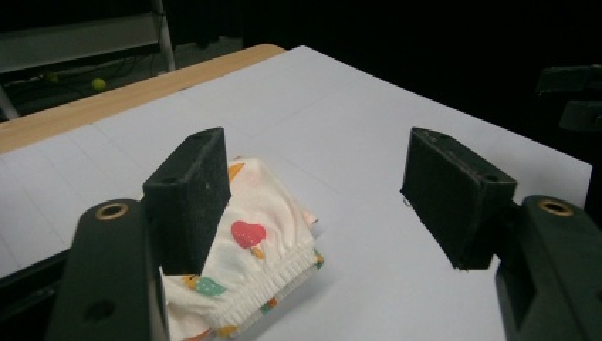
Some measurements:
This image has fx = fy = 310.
| the cloth seen at (253,246) distance to camera | 23.7 cm. |
| the spot at pixel (480,212) observed depth | 7.7 cm. |
| direct distance the spot at pixel (480,212)–the cloth seen at (253,246) | 18.6 cm. |
| sensor-to-spot at pixel (438,158) distance | 9.2 cm. |
